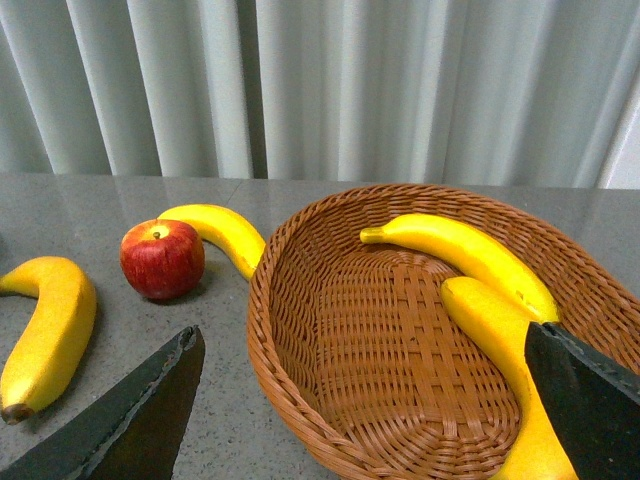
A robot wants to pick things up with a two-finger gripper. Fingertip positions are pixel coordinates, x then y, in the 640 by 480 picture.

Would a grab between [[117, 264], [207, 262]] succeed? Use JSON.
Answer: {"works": true}

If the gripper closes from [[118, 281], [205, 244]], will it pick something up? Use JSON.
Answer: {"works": true}

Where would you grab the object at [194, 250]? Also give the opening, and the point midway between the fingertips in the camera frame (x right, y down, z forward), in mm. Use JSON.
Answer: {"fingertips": [[112, 273], [213, 252]], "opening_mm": 90, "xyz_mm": [-145, 16, 370]}

